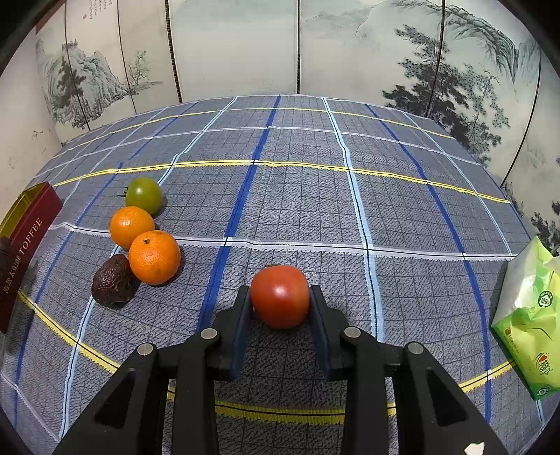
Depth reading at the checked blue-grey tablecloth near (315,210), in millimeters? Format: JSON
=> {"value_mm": 177}
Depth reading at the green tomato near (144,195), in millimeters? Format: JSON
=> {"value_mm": 156}
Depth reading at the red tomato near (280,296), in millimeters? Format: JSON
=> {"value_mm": 100}
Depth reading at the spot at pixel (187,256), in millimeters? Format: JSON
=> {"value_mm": 148}
